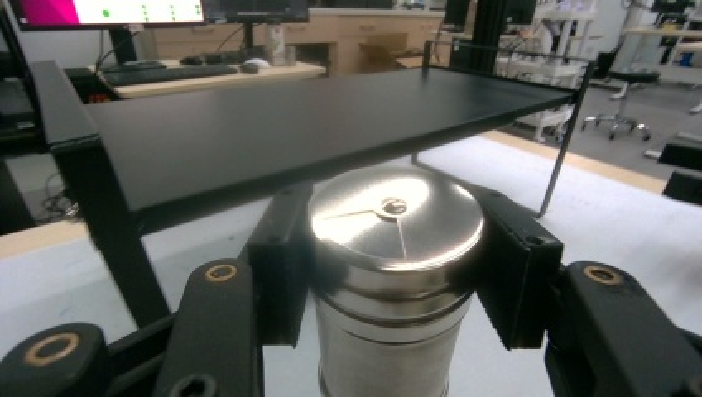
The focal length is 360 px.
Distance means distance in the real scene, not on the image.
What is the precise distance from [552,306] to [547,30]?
2938 mm

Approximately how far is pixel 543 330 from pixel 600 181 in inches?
22.20

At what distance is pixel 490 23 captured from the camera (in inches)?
53.25

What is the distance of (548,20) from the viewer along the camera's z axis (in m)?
2.376

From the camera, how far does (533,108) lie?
328 mm

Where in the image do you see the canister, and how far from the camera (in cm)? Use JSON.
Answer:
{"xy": [389, 273], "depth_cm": 6.2}

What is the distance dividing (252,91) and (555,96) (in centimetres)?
29.9

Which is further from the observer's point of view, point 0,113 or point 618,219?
point 0,113

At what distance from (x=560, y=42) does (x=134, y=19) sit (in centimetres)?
245.7

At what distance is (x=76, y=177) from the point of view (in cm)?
12.1

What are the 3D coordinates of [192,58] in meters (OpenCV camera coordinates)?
(-0.674, -0.598, 1.519)

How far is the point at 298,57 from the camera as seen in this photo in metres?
2.616

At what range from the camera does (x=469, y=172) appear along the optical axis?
21.46 inches

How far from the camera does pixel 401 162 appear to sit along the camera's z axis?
0.566 meters

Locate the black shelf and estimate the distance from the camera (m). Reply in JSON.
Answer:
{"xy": [290, 124], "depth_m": 0.248}

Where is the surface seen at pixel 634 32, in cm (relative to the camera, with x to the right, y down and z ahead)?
(310.8, -183.7, 391.6)

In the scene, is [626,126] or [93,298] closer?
[93,298]

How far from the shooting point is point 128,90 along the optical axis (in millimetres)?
1119

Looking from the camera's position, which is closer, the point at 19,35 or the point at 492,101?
the point at 492,101
